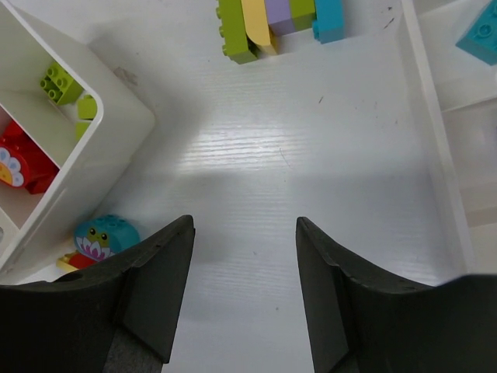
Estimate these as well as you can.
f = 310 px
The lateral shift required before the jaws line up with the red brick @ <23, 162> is 0.219m left.
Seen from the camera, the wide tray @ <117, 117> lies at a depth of 0.248m.
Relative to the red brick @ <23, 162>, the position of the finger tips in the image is lower.
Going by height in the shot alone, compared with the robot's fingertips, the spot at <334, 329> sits lower.
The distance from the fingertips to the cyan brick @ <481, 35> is 0.216m.
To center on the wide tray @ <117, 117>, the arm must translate left.
